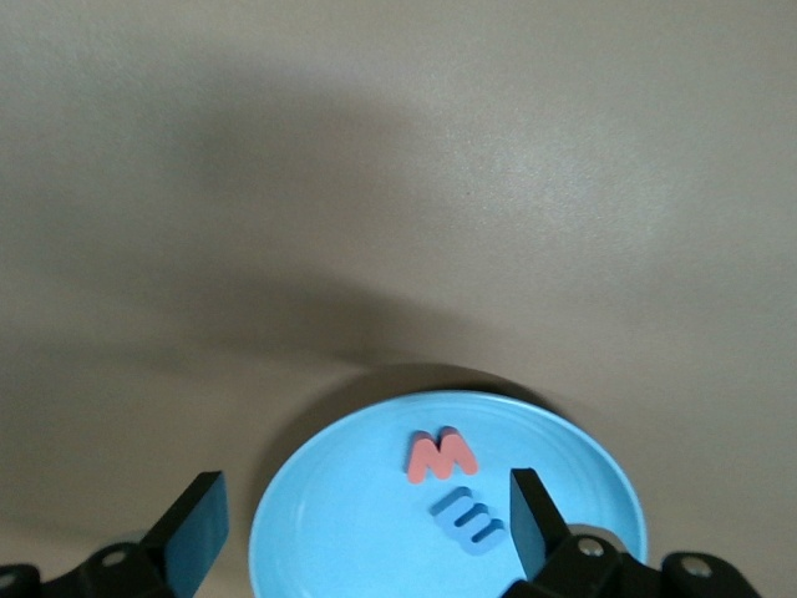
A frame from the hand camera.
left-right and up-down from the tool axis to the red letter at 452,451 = right: 37 millimetres / down: 23 millimetres
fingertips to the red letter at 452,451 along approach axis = 72 millimetres
